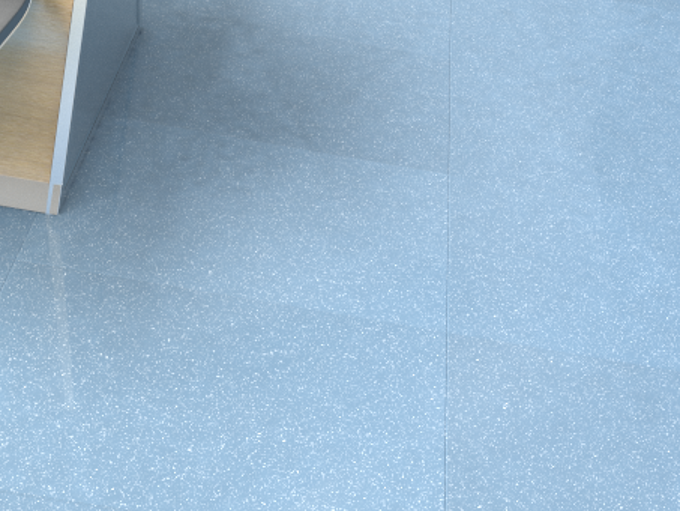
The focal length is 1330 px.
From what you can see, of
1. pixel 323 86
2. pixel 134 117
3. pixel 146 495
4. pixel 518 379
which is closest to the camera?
pixel 146 495

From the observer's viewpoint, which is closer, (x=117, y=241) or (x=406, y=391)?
(x=406, y=391)

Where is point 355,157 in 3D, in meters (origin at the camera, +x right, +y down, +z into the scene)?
(0.03, -0.20, 2.67)

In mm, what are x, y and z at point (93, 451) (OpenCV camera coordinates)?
(-352, 279, 1953)

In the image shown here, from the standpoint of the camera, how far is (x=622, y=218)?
265cm

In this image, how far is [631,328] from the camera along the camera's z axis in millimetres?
2371

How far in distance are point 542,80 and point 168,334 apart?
1.27m

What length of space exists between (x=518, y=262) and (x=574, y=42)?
0.96 metres

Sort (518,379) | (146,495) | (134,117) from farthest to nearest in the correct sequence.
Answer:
(134,117) > (518,379) > (146,495)

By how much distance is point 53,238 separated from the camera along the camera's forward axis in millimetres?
2321

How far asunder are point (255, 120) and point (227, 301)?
0.58 metres

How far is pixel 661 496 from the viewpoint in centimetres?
205

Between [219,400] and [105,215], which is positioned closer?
[219,400]

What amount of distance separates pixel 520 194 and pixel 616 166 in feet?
0.90

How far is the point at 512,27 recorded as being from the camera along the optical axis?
3.25 m

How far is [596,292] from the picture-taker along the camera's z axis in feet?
8.00

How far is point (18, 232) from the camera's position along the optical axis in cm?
232

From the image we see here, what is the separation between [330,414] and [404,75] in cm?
111

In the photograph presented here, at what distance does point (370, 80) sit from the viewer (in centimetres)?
293

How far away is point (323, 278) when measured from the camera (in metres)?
2.35

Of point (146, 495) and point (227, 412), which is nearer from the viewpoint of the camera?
point (146, 495)

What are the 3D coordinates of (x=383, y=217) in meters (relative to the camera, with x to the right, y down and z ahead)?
(0.08, -0.07, 2.52)

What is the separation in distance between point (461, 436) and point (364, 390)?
0.17 metres
